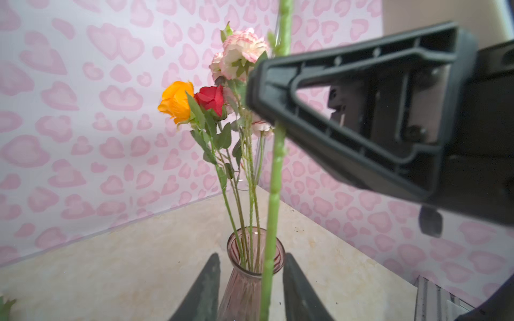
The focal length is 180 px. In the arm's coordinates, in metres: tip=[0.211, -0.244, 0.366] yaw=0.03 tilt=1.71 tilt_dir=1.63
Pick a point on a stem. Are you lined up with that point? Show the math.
Stem: pixel (274, 194)
Spot straight below the gripper: (248, 264)
Gap right in the image ≈ 0.006 m
Gap up in the image ≈ 0.000 m
Image right, in the arm's axes = (cos(yaw), sin(yaw)) = (cos(0.03), sin(0.03)) = (1.000, 0.030)
Image up, in the arm's axes = (-sin(yaw), cos(yaw)) = (-0.030, 1.000)
Move = gap right · image right + gap up · image up = 0.006 · (1.000, 0.030) + 0.000 · (-0.030, 1.000) = (0.006, 0.000) m
Goal = tip + move = (0.211, -0.244) + (0.006, 0.000) = (0.217, -0.244) m
Length of the move = √(0.006² + 0.000²) = 0.006 m
Lined up (within 0.02 m)? 0.006 < 0.02, so yes
